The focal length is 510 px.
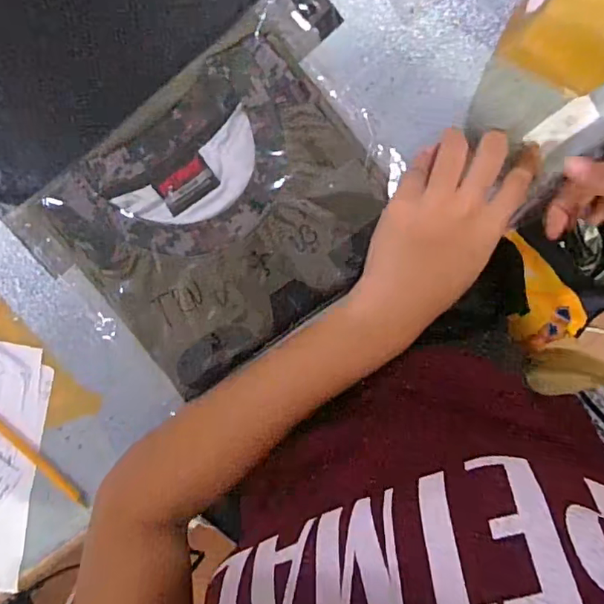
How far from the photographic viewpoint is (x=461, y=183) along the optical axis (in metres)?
0.311

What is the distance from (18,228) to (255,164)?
0.184 meters

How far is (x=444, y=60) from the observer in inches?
13.50

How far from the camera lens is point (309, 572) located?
0.224 m

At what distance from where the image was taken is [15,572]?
41.9 cm

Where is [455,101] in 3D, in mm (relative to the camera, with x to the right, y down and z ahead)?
(103, -137, 346)

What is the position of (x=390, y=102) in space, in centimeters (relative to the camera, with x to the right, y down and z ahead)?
(6.0, -13.7, 34.7)

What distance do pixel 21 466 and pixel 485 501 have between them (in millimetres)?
356

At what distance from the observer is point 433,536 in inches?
8.42

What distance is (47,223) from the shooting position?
360 millimetres

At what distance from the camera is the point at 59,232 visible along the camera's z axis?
36.1 cm

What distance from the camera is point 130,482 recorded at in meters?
0.342

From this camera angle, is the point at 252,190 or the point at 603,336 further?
the point at 603,336

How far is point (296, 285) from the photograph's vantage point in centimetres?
35.8

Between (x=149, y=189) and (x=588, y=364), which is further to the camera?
(x=588, y=364)

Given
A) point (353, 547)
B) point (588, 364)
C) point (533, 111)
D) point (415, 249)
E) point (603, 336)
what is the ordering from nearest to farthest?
point (353, 547) → point (415, 249) → point (533, 111) → point (588, 364) → point (603, 336)

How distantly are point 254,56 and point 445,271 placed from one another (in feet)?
0.611

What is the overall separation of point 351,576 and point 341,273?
19.5 centimetres

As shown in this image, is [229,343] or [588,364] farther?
[588,364]

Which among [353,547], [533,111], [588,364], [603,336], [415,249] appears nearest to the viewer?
[353,547]

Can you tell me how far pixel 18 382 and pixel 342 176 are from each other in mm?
293

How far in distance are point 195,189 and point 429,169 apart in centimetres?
15.3

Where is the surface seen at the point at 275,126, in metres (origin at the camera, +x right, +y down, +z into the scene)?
(-0.018, -0.119, 0.339)
